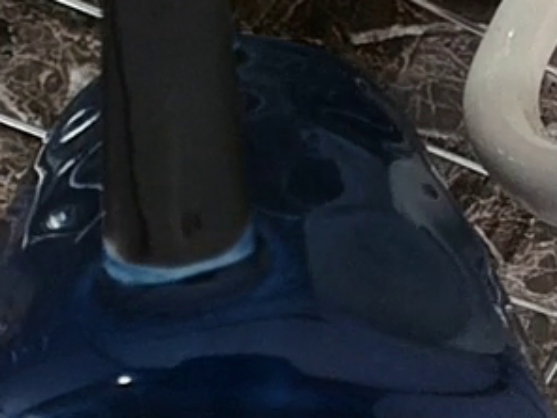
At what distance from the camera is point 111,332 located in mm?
52

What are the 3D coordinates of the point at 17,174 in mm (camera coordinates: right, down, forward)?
(-69, -8, 161)

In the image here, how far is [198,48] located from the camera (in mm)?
57

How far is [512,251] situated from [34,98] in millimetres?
147

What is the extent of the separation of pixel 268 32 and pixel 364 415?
126 mm

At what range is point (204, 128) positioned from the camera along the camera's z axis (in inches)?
2.17

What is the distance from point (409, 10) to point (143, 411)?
142 mm

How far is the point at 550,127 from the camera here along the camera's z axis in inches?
7.23

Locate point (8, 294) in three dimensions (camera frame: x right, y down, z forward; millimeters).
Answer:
(-28, 9, 63)

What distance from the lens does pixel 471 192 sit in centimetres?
18.5

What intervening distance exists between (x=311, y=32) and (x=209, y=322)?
12.4 centimetres

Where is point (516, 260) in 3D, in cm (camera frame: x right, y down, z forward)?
(7.5, 1.8, 19.5)

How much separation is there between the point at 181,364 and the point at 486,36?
105 mm

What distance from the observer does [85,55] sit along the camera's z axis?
155mm

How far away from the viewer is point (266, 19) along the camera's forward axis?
16.0 cm

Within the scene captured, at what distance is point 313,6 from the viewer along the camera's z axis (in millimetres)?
161

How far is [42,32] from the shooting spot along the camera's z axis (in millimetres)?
151

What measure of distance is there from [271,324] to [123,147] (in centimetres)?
2.0
